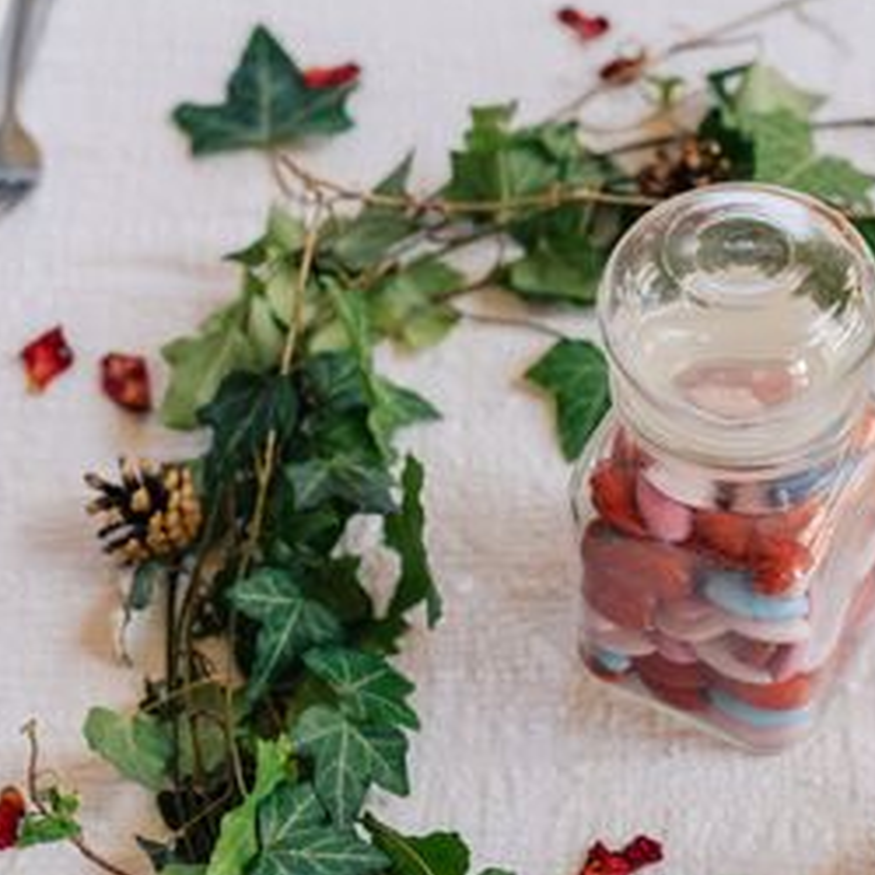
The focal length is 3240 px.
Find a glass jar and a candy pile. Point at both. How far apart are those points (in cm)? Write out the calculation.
Glass jar: at (736, 460), depth ≈ 86.4 cm
Candy pile: at (736, 579), depth ≈ 89.2 cm
Offset in the image plane ≈ 3.2 cm
Depth offset = 89.2 - 86.4 = 2.8 cm
Straight-line distance = √(offset in the image plane² + depth offset²) = √(3.2² + 2.8²) = 4.3 cm
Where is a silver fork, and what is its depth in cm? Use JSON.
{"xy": [29, 8], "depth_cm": 112.1}
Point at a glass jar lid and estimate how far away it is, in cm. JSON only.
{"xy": [740, 323], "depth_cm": 87.1}
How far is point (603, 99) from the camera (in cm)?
110.7
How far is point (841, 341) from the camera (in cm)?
86.4
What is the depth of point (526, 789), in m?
0.940
